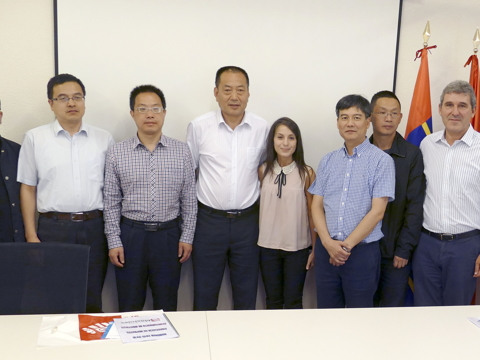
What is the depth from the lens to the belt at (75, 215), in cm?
214.0
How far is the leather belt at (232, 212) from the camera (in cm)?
214.0
